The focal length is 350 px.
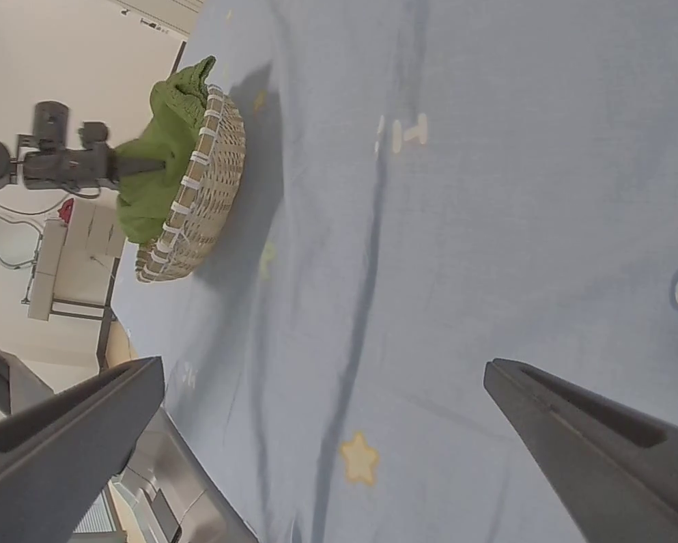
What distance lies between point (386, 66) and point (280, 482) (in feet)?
1.237

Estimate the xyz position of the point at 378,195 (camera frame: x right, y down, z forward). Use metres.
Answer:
(0.031, -0.057, 0.263)

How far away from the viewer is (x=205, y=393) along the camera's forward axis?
41.4cm

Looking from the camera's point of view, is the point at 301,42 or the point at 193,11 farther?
the point at 193,11

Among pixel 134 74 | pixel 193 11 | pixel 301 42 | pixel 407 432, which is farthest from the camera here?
pixel 134 74

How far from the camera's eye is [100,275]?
9.230ft

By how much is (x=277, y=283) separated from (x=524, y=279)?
0.223m

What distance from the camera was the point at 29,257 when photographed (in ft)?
7.706

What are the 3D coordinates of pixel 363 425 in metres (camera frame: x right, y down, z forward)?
(0.018, 0.108, 0.246)

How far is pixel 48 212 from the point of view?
2.369 m

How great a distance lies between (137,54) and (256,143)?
9.742 ft

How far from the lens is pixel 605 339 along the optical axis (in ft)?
0.487

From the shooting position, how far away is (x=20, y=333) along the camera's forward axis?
7.903 feet

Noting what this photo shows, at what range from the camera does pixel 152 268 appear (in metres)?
0.377

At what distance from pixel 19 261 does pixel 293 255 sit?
10.741 ft

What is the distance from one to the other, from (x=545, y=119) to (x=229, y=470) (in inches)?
16.60

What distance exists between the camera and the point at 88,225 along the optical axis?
2.539 meters

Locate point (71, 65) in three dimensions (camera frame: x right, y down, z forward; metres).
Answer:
(-2.176, -1.559, 2.033)

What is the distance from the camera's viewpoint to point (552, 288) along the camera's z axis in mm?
170

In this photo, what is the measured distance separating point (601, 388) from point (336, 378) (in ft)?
0.578

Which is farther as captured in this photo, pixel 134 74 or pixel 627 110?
pixel 134 74

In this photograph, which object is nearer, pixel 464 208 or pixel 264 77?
pixel 464 208

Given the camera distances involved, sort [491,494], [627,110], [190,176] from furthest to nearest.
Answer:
[190,176] → [491,494] → [627,110]
